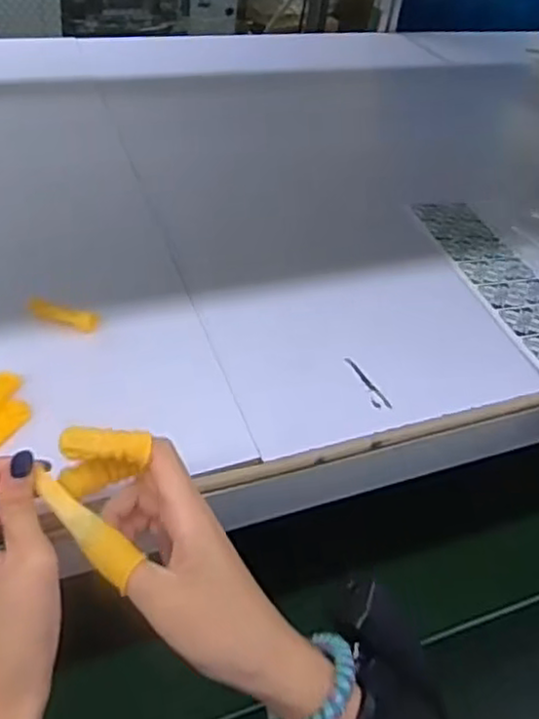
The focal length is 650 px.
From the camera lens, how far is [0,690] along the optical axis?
12.80 inches

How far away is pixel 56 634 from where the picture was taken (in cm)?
34.3

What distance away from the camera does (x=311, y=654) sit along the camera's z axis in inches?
14.19

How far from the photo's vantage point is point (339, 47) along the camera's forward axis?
125.4 centimetres

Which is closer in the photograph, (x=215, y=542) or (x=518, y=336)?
(x=215, y=542)

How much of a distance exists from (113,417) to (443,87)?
1071 mm

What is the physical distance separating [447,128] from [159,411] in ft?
3.352

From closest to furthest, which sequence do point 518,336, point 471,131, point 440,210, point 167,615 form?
point 167,615 < point 518,336 < point 440,210 < point 471,131

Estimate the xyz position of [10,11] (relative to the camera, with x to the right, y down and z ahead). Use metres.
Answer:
(-0.743, -0.993, 1.676)

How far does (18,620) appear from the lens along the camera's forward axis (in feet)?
1.078

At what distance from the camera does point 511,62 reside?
128.9cm

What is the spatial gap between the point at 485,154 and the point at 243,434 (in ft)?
3.416

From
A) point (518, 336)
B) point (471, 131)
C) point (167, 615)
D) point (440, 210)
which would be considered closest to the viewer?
point (167, 615)

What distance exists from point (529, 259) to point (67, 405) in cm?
48.3

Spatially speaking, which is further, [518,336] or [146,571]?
[518,336]

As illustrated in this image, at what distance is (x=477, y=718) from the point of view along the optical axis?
1.026 m

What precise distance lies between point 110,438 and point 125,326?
21.5 cm

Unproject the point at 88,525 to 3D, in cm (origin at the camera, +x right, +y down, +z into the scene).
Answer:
(-9.2, 7.8, 35.0)

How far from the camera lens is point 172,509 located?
34.8cm

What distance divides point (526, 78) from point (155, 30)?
127.8 cm

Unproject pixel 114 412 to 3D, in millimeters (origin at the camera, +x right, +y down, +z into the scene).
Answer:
(-116, 34, 503)

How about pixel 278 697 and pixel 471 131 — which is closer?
pixel 278 697

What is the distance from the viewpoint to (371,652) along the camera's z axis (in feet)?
1.302
